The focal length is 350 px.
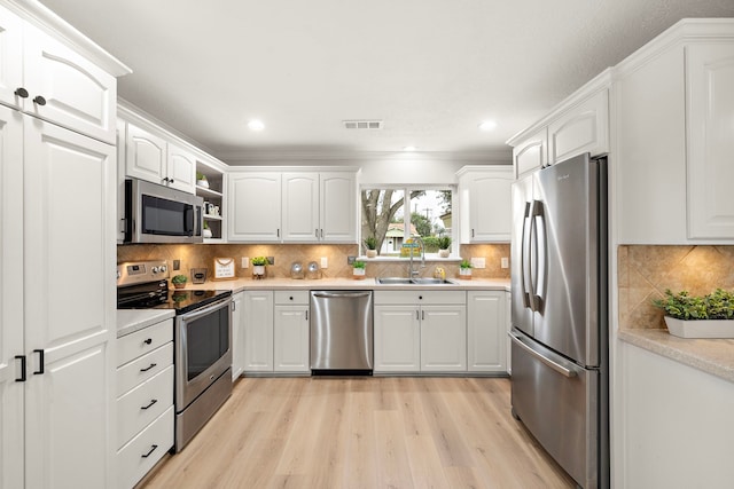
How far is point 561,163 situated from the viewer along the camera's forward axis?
1.91 metres

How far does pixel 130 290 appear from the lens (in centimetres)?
250

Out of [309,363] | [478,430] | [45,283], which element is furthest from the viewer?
[309,363]

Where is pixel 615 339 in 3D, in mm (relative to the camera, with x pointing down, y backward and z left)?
(465, -1704, -1213)

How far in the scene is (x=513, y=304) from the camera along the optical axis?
2.57 meters

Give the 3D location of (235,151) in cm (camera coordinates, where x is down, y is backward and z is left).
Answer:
(-108, -407, 153)

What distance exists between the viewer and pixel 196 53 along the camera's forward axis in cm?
200

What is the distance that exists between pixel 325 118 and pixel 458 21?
5.07 feet

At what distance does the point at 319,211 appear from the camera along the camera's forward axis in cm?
380

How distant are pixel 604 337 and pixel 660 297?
1.08 feet

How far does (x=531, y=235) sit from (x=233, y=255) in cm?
327

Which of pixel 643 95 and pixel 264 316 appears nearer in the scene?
pixel 643 95

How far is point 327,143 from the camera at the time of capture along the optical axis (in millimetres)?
3760

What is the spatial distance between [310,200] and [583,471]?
3.12 metres

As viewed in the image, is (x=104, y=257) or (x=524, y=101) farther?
(x=524, y=101)

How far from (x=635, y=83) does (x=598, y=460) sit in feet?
6.07

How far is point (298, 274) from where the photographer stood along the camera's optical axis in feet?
13.1

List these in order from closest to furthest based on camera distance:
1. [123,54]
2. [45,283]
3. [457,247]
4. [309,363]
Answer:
[45,283] → [123,54] → [309,363] → [457,247]

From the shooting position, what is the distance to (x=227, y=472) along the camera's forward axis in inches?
78.8

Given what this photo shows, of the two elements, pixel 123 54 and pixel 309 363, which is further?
pixel 309 363

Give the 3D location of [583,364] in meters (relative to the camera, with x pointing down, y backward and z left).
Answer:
(0.61, -1.78, -1.10)

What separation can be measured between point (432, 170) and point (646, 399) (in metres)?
3.07

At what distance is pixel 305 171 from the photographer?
150 inches
